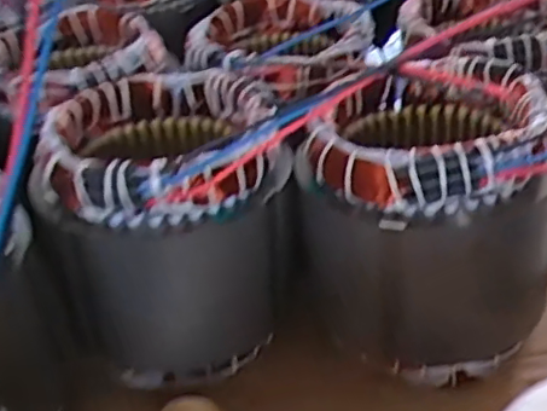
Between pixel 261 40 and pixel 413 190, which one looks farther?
pixel 261 40

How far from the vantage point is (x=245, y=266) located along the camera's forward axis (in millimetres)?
414

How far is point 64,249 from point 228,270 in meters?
0.105

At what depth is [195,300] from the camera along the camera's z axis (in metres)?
0.413

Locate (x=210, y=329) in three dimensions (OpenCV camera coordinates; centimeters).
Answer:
(-3.8, 7.5, 42.9)

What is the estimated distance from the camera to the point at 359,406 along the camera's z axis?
1.391ft

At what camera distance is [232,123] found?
0.462 meters

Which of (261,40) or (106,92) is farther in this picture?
(261,40)

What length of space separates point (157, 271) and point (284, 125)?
0.112m

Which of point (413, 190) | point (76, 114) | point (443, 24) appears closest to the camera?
point (413, 190)

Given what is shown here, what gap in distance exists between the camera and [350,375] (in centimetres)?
44.5

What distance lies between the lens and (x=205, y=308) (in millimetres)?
420

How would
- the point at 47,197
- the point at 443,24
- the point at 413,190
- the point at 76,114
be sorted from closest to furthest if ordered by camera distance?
the point at 413,190, the point at 47,197, the point at 76,114, the point at 443,24

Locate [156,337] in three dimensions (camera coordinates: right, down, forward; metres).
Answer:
(-0.069, 0.078, 0.423)

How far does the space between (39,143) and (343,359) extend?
0.746ft

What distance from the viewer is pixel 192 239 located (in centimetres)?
38.6

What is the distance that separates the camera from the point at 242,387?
452 millimetres

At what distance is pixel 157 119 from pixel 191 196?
0.394 ft

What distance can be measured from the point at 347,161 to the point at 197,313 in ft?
0.424

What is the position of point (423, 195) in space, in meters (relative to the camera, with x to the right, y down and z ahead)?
(0.076, -0.005, 0.357)

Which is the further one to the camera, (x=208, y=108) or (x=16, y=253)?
(x=208, y=108)

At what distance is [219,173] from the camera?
368mm

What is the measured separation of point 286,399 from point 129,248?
0.139 m
